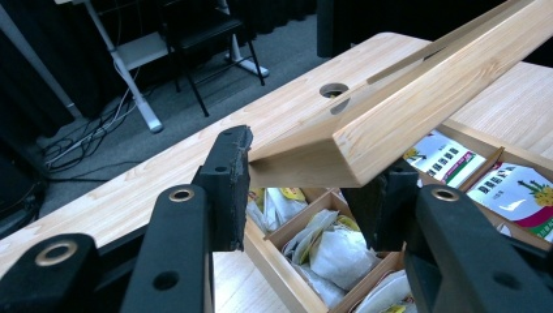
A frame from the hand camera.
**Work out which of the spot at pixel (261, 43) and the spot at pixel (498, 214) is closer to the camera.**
spot at pixel (498, 214)

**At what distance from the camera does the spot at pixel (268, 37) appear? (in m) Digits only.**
2.425

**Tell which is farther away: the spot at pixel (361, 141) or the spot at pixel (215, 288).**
spot at pixel (215, 288)

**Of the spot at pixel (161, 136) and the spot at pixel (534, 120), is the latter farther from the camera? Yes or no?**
No

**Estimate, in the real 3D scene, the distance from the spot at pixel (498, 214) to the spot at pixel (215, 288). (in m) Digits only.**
0.244

